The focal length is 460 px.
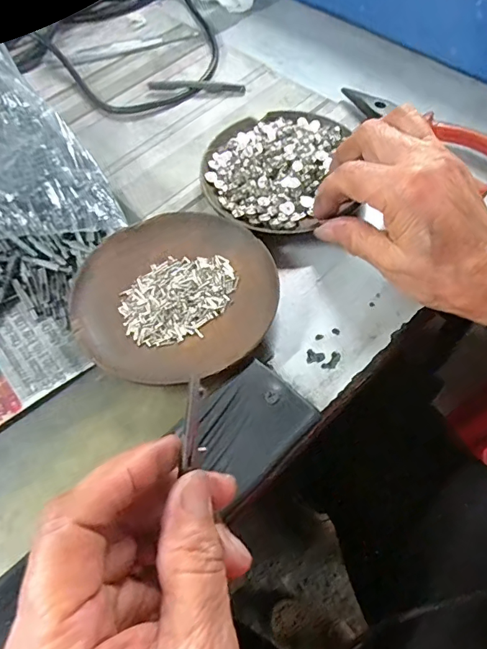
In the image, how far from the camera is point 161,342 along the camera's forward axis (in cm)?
25.6

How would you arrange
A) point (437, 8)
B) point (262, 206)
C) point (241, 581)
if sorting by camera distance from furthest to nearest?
point (241, 581), point (437, 8), point (262, 206)

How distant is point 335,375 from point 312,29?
1.141ft

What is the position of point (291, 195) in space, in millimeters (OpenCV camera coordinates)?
(32, -84, 296)

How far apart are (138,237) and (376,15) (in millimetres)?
300

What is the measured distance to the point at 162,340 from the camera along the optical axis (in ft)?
0.840

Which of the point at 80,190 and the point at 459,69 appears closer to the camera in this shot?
the point at 80,190

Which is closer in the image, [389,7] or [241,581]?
[389,7]

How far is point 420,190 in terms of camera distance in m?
0.212

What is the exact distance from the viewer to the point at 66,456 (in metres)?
0.235

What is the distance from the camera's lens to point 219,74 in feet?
1.273

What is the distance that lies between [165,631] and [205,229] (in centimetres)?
21.3

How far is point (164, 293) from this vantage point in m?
0.268

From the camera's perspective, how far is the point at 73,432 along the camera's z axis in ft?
0.796

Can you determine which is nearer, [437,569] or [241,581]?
[437,569]

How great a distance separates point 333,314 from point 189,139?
18.6cm

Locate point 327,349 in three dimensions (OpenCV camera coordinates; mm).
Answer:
(48, 14, 257)

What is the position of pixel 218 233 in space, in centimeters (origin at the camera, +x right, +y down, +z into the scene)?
(-1.5, -5.7, 28.7)

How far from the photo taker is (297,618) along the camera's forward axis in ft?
2.344

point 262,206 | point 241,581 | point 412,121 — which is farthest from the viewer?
point 241,581

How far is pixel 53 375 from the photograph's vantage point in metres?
0.258

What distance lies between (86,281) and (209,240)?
7.7 centimetres

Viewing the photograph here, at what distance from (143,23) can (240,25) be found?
0.091 metres
